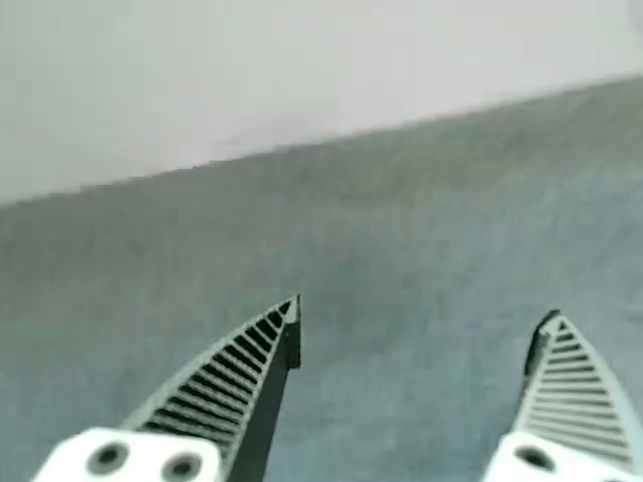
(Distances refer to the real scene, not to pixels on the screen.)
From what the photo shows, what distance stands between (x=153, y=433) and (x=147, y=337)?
0.22 meters

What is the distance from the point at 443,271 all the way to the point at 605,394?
202 mm

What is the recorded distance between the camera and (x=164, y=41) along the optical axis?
1.171ft

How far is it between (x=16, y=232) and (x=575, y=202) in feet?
1.40

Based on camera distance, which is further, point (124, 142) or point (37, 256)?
point (124, 142)

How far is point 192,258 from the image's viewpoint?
32.4 centimetres

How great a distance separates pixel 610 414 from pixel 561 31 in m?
0.41

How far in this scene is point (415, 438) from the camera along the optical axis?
21.9cm

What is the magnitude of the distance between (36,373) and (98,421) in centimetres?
6.1

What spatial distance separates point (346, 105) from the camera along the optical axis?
1.365 feet

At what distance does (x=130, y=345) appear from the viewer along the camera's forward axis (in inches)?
11.05

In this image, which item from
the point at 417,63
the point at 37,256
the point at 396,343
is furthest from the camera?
the point at 417,63

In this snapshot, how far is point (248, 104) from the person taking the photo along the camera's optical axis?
1.327 ft

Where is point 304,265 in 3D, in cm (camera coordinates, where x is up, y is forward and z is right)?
(-1.7, 30.4, -1.1)

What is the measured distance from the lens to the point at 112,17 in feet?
1.11

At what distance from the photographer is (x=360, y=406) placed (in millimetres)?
234

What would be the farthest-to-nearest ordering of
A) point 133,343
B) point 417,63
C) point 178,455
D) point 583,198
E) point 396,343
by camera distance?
point 417,63, point 583,198, point 133,343, point 396,343, point 178,455

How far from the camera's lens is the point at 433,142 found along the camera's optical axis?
0.38m

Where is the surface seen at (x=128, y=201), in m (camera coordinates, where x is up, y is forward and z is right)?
(0.032, 0.381, -0.161)

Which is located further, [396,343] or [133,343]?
[133,343]

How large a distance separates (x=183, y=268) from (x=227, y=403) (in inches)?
9.66

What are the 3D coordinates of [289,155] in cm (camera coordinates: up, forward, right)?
(7.4, 39.3, -2.7)

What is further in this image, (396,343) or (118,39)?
(118,39)
